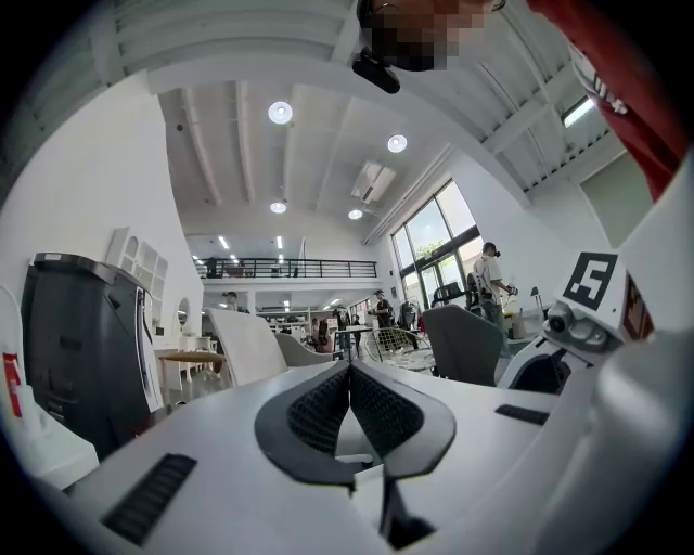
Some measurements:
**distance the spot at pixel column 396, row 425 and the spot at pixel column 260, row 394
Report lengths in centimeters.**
Around 7.1 cm, point to point.

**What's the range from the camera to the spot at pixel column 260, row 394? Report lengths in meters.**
Depth: 0.068 m.

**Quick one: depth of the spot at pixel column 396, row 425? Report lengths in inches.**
The spot at pixel column 396, row 425 sits about 2.6 in away.

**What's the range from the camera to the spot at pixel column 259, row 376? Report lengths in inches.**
23.9 in.

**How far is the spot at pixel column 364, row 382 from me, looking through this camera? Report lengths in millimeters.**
Its depth is about 90 mm.

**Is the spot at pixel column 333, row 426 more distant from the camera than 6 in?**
No

